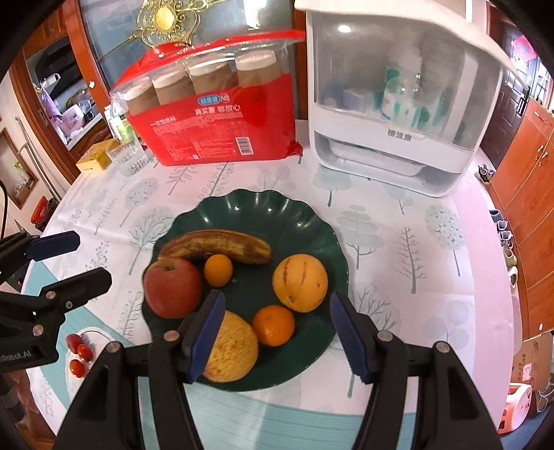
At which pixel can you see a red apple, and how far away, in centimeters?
[172,290], 17.7 centimeters

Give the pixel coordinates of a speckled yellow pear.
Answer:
(234, 349)

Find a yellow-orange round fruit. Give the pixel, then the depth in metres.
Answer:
(300, 281), 0.175 metres

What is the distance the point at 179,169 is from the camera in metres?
0.374

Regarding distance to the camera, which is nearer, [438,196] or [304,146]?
[438,196]

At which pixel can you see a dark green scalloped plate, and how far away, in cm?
[263,207], 26.9 cm

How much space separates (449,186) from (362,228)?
0.552ft

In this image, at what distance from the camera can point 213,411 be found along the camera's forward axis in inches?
5.89

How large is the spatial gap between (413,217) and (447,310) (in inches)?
5.50

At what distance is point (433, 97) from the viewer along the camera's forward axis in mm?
171

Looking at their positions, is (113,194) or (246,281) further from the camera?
(113,194)

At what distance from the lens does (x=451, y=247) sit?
0.742 ft

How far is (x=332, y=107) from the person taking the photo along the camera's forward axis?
0.230 metres

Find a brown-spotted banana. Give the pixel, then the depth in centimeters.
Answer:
(221, 244), 22.3 centimeters

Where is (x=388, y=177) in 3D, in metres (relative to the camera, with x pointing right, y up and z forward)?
(0.175, 0.076, 0.295)

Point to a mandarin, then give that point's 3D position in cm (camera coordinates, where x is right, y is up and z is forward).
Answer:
[274, 325], at (-0.2, -8.6, 17.0)

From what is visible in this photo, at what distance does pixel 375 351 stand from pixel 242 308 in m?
0.167

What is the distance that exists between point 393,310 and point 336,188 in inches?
7.32

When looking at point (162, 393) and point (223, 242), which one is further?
point (223, 242)

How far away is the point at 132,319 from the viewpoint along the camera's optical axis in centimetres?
21.3

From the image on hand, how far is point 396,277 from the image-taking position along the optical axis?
0.216 metres

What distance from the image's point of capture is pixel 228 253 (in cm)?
22.0

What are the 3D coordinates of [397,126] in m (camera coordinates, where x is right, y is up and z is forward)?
(0.143, 0.119, 0.205)
